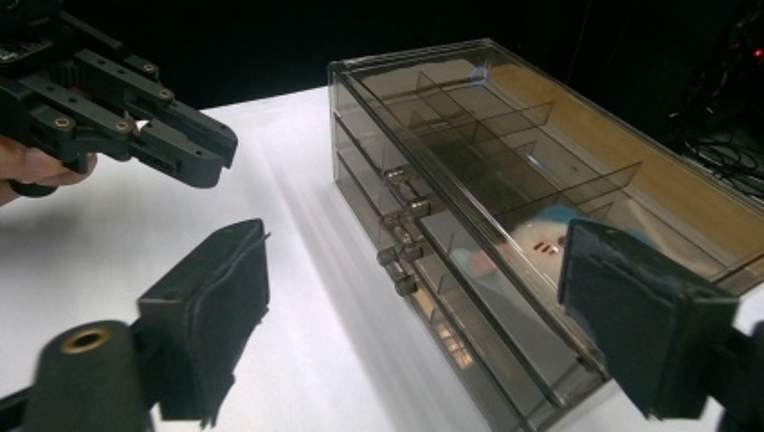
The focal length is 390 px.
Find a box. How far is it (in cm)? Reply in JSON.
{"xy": [472, 231], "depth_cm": 16.6}
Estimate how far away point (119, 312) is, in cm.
24.4
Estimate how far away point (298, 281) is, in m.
0.265
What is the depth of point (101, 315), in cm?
24.2
